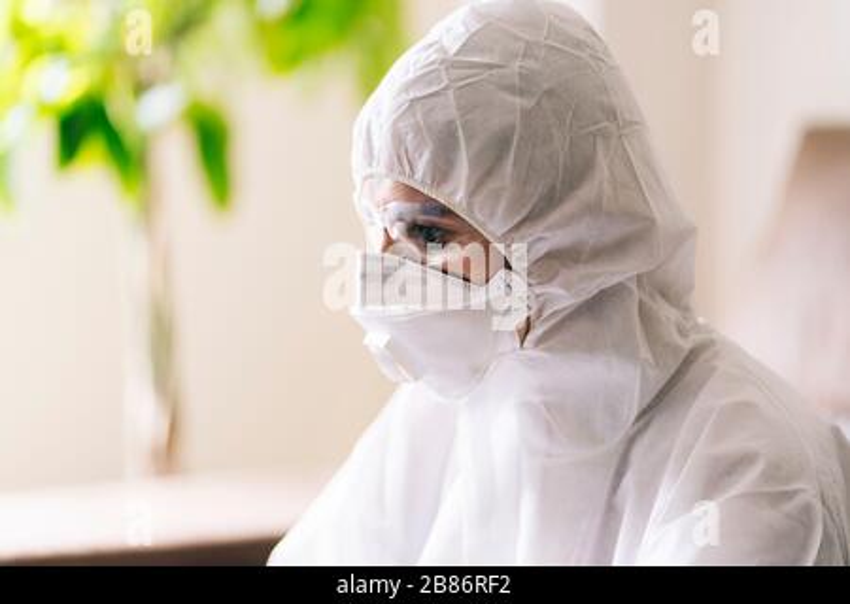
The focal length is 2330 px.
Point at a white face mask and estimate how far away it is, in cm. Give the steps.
Pixel: (435, 321)
Edge pixels: (357, 301), (518, 344)
Size in pixels = sqrt((518 - 357)^2 + (344 - 301)^2) = 167 px
True size ≈ 12.4 cm
Depth = focal length * true size / size in pixels = 2330 * 12.4 / 167 = 173.0 cm
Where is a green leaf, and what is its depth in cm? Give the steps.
Pixel: (212, 150)
Edge pixels: (201, 102), (225, 208)
Size in pixels = sqrt((225 - 201)^2 + (208 - 102)^2) = 109 px
True size ≈ 13.1 cm
Depth = focal length * true size / size in pixels = 2330 * 13.1 / 109 = 280.0 cm
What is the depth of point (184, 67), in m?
2.83
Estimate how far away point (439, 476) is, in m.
1.96
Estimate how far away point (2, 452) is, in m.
3.30
